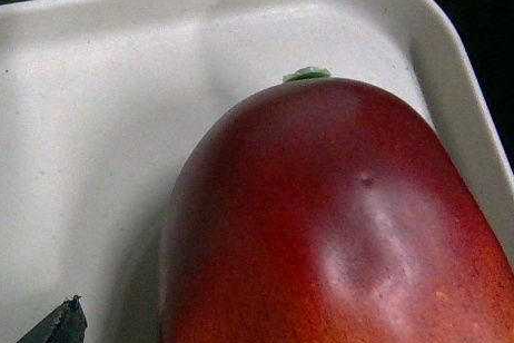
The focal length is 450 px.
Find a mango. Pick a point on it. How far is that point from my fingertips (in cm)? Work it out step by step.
Where the fingertips would meet: at (262, 304), depth ≈ 10.0 cm
Mango: at (345, 294), depth ≈ 6.4 cm
Ahead = object depth - fingertip depth = 6.4 - 10.0 = -3.6 cm
Right of the fingertips ≈ 0.9 cm
Down from the fingertips ≈ -1.0 cm
Distance = √(ahead² + right² + down²) = √((-3.6)² + 0.9² + (-1.0)²) = 3.8 cm
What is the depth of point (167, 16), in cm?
11.6
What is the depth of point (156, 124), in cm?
11.8
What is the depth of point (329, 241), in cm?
6.7
